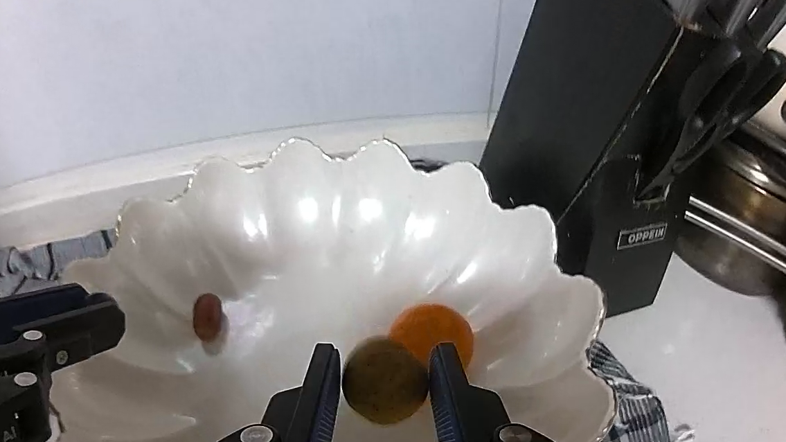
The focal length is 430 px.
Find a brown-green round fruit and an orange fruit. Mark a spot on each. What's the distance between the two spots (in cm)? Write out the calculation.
Brown-green round fruit: at (385, 381), depth ≈ 11.1 cm
Orange fruit: at (437, 321), depth ≈ 21.0 cm
Offset across the image ≈ 2.6 cm
Depth offset = 21.0 − 11.1 = 9.9 cm
Total distance = √(offset across the image² + depth offset²) = √(2.6² + 9.9²) = 10.2 cm
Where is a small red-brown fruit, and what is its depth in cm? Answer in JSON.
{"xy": [207, 315], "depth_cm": 24.0}
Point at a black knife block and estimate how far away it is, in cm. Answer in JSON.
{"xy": [620, 123], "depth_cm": 17.0}
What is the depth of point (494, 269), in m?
0.25
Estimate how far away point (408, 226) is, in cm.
28.2
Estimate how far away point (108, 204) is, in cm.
31.5
